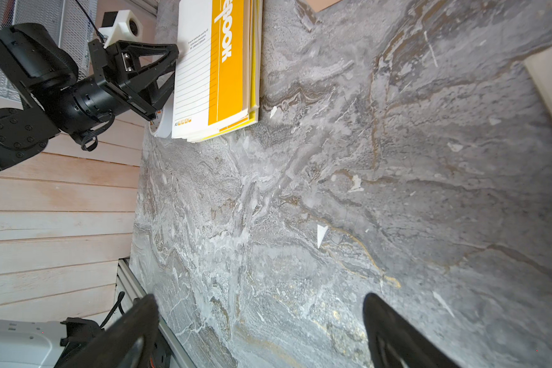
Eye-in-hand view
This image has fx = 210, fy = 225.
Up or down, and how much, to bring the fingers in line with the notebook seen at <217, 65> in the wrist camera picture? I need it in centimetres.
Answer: Up 9.6cm
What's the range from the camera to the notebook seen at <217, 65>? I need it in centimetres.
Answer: About 26.4cm
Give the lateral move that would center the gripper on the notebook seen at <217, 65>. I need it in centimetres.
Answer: Left 5.9cm
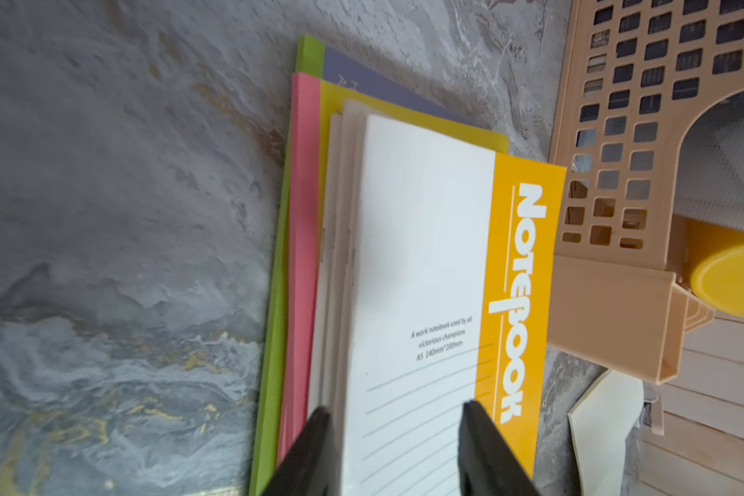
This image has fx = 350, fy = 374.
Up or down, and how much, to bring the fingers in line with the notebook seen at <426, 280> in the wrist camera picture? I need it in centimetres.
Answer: Up 0.4cm
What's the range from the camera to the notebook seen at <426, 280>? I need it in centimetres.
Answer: About 14.1cm
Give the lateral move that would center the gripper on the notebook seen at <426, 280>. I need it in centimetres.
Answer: Right 1.2cm
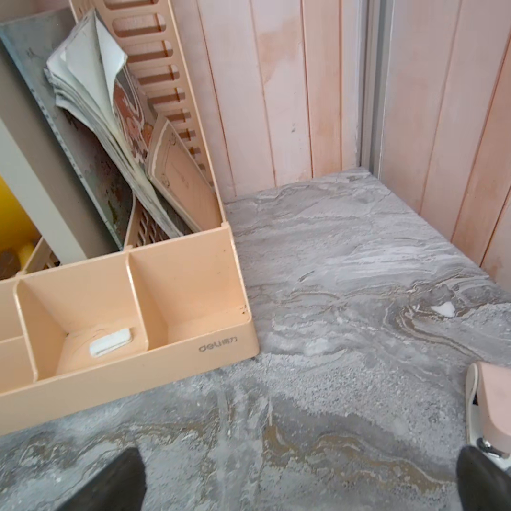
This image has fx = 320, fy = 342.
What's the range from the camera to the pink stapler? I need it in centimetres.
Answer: About 21.5cm
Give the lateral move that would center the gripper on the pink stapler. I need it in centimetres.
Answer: Right 12.7cm
